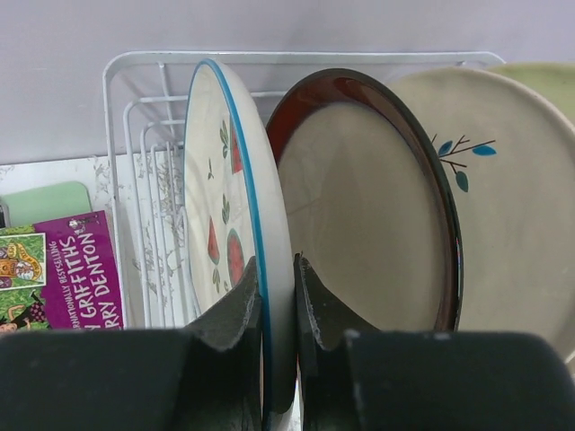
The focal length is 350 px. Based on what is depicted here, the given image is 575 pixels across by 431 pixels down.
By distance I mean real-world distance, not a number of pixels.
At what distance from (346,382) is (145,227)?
0.954 feet

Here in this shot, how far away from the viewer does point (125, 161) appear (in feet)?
1.020

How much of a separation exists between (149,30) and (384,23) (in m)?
0.146

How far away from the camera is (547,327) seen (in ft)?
0.558

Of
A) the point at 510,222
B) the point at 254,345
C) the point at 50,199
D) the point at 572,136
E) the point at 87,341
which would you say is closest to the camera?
the point at 87,341

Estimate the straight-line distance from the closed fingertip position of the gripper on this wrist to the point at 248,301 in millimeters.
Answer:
54

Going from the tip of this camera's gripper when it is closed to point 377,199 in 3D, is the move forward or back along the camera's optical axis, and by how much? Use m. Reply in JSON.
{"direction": "forward", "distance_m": 0.029}

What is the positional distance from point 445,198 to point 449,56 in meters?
0.199

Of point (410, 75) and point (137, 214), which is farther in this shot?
point (137, 214)

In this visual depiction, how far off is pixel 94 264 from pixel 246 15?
0.201m

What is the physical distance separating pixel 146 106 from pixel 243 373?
0.241 m

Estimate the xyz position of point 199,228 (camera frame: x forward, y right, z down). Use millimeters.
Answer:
(276, -67, 10)

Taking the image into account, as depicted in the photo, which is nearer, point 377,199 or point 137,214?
point 377,199

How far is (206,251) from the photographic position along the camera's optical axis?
26.7 centimetres

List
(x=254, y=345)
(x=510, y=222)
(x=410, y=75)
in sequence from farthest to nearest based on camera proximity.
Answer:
(x=410, y=75)
(x=510, y=222)
(x=254, y=345)

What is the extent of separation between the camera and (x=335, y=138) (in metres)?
0.210

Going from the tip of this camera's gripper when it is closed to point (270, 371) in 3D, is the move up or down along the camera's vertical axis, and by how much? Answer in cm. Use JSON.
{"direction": "down", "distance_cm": 2.4}

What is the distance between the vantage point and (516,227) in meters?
0.183

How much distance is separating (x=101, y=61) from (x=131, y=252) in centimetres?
15.0

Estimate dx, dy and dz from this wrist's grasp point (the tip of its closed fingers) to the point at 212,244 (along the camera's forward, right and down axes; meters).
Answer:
(0.103, -0.051, 0.000)

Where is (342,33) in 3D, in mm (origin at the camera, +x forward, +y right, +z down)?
(229, 37, -120)

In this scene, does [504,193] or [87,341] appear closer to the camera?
[87,341]

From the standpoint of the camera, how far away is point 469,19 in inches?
9.39

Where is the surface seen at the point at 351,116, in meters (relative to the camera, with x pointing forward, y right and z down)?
(0.193, 0.036, -0.055)

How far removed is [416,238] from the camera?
0.500ft

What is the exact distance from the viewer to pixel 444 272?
13.6cm

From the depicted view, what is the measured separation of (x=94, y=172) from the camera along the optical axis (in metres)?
0.302
